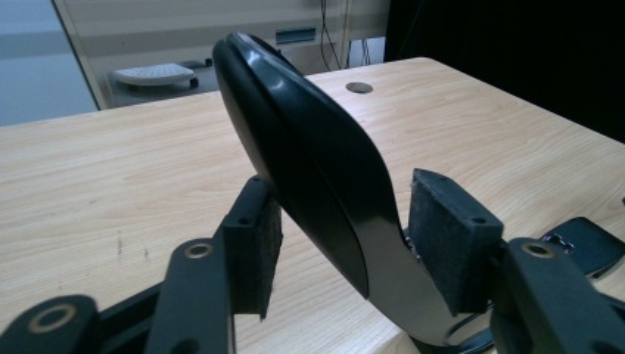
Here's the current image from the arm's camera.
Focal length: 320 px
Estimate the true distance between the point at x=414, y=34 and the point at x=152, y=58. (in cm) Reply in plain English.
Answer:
It's about 111.7 cm.
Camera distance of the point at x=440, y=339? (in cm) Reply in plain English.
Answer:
The point at x=440, y=339 sits about 18.2 cm away.
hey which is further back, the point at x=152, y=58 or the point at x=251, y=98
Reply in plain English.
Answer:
The point at x=152, y=58 is more distant.
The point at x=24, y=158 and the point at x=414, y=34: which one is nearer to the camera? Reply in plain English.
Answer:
That's the point at x=24, y=158.
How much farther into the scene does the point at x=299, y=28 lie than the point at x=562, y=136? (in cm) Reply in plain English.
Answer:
About 107.1 cm further away.
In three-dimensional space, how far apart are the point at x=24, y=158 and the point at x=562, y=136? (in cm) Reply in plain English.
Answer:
72.1 cm or so.
